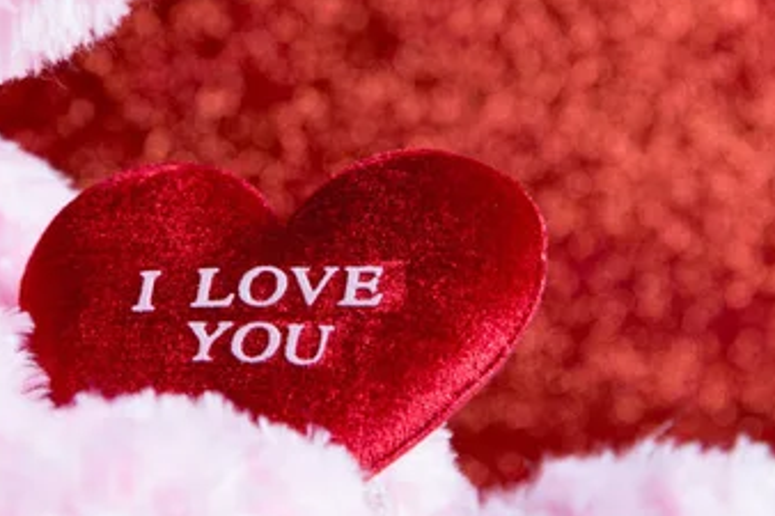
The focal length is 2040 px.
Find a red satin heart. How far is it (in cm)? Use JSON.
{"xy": [351, 313], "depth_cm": 32.4}
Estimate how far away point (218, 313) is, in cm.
32.8
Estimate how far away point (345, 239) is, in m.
0.332
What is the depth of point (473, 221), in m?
0.330
